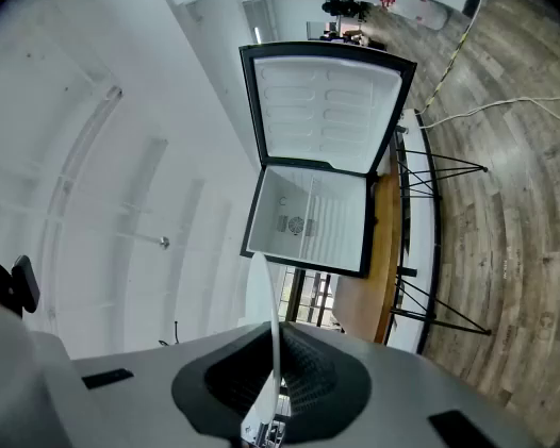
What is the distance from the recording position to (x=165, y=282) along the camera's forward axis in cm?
315.9

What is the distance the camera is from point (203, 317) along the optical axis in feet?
12.691

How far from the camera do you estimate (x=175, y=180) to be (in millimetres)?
3417

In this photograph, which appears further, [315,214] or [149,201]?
[149,201]

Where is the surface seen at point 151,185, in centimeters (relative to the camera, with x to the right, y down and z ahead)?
(-264.4, -86.2, 279.0)

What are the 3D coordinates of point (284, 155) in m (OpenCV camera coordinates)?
(0.025, -0.343, 0.786)

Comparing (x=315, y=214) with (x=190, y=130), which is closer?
(x=315, y=214)

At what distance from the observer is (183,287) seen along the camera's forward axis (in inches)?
142.24

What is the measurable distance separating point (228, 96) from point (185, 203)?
2.736 m

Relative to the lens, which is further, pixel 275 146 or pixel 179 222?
pixel 179 222

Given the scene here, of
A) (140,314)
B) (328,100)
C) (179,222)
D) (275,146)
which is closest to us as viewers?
(328,100)

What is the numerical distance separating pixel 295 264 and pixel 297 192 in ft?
1.466

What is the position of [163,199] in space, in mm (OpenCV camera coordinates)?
(-2600, -606, 3131)

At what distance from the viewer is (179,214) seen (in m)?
3.647

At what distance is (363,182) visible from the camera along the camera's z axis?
787 mm

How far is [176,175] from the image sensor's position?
3427 mm

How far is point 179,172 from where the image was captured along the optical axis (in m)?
3.520

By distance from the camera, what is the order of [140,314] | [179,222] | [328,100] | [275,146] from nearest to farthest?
[328,100] < [275,146] < [140,314] < [179,222]

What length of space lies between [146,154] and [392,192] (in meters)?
3.877

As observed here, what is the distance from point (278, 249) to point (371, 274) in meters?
0.486

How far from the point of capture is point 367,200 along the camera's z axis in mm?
762

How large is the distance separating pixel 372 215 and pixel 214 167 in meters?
4.013

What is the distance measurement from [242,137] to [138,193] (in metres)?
2.331
